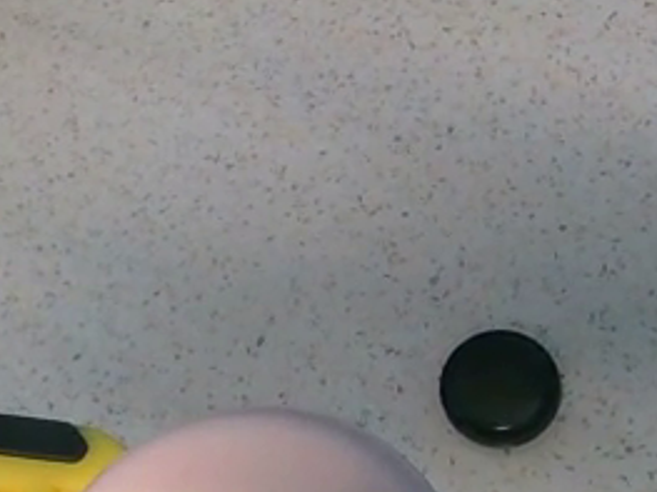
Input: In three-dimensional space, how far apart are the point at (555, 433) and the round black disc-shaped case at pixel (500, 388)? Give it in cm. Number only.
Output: 3.0
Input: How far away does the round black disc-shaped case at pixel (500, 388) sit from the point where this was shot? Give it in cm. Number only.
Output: 39.8
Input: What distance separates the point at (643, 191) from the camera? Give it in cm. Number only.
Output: 44.6
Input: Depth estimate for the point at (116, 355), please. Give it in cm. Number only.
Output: 47.6
